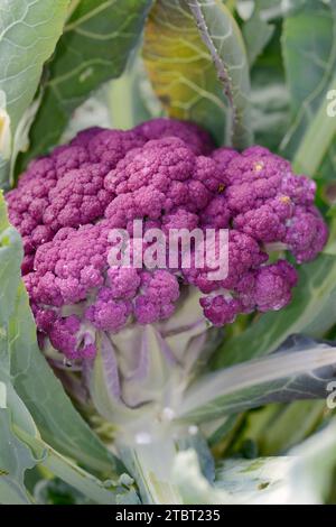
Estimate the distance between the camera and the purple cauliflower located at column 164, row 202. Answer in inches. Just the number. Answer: 25.8
